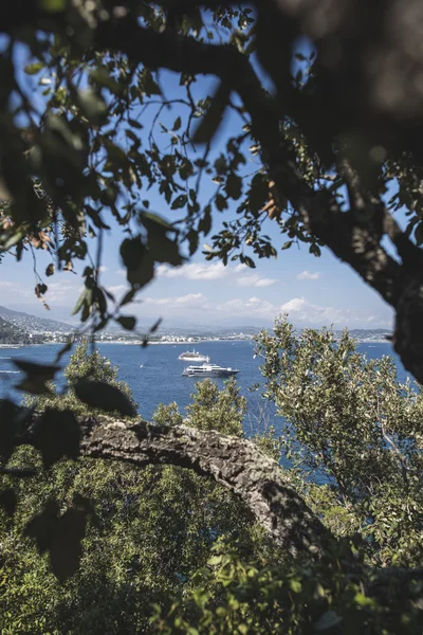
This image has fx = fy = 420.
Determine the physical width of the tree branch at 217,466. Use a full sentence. The true width of the tree branch at 217,466 is 24 cm.
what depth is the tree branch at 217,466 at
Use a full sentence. The tree branch at 217,466 is at a depth of 229 cm.
